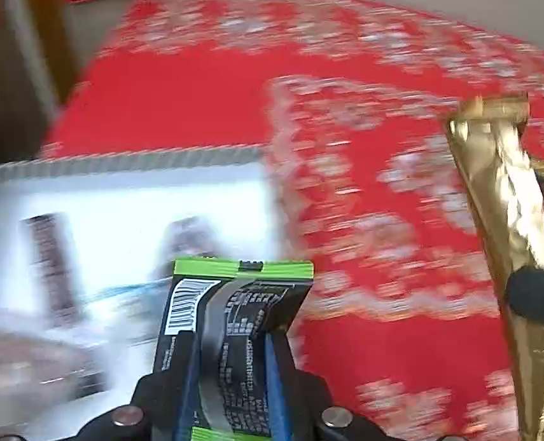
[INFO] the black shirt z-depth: Black shirt not found.
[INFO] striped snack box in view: N.
[INFO] black-and-green packet position in the image: x=233, y=329
